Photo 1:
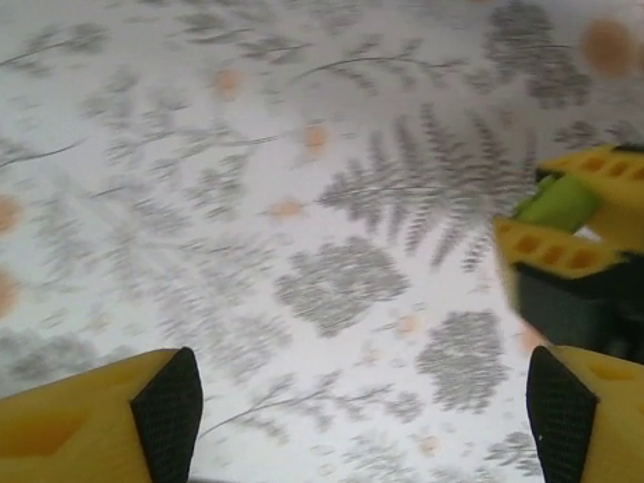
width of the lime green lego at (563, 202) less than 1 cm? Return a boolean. False
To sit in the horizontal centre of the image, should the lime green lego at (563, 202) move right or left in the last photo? left
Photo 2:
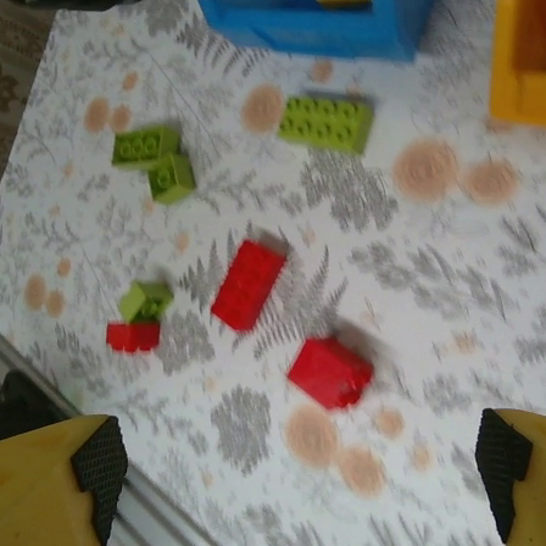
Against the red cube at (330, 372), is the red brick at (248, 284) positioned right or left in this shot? left
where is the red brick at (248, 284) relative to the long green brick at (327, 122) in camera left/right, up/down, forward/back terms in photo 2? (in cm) left: 6, then down: 11, then forward: 2
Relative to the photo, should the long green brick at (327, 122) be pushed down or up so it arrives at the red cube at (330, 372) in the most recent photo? down
